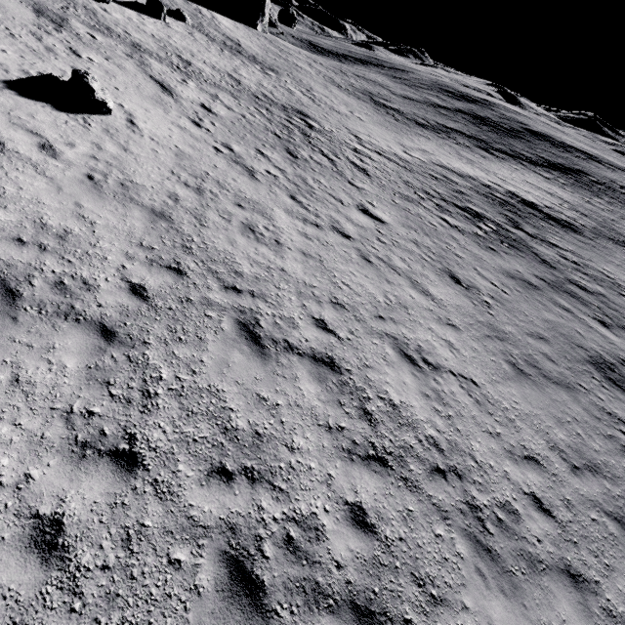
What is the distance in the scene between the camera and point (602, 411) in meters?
9.36

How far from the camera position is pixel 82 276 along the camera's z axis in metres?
6.04

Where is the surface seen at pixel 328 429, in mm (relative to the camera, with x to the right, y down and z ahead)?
(306, 2216, 5934)

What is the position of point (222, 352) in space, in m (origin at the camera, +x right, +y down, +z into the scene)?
(-1.78, 0.78, 6.16)

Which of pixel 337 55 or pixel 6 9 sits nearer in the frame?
pixel 6 9

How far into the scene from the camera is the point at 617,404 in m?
9.85

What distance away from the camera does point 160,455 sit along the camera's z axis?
14.9 ft

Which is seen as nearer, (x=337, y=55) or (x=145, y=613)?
(x=145, y=613)

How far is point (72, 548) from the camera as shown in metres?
3.60

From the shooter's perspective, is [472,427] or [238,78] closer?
[472,427]

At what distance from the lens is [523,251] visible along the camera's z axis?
17.3 metres

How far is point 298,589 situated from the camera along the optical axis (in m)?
4.14

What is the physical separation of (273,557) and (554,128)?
8602 cm

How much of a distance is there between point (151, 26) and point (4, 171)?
23186 mm

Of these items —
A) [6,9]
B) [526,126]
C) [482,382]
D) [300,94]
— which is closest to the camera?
[482,382]

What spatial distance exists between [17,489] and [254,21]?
188ft

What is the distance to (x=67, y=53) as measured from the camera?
1294cm

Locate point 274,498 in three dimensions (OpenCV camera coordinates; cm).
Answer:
(-57, 283, 476)

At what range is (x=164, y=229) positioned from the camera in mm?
7996

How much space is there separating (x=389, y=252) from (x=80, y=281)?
9747 mm

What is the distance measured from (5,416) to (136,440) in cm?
163

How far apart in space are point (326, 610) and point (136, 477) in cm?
309

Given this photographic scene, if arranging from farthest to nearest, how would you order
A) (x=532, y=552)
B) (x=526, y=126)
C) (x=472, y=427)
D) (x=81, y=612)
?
(x=526, y=126) > (x=472, y=427) > (x=532, y=552) > (x=81, y=612)
